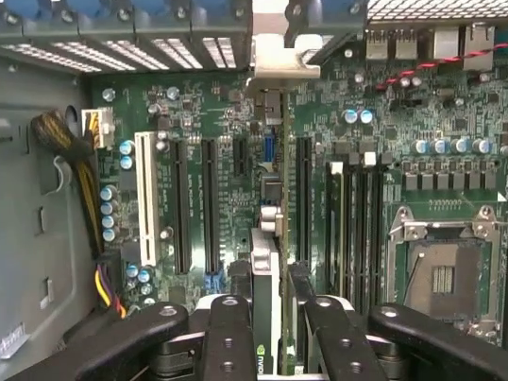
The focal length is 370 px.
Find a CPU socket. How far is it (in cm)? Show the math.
Pixel: (447, 272)
Edge pixels: (388, 266), (499, 269)
Size in the image = √((499 − 388)² + (269 − 266)²) = 111 px
Actual size ≈ 7.6 cm
Depth = focal length × actual size ÷ size in the image = 370 × 7.6 ÷ 111 = 25.3 cm
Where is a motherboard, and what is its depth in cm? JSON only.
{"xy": [390, 116], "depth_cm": 24.1}
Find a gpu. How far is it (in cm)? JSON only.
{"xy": [267, 306], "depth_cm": 13.3}
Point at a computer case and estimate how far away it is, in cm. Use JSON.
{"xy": [23, 212], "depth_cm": 17.6}
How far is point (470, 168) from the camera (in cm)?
24.3
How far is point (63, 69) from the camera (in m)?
0.203
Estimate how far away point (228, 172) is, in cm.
24.5
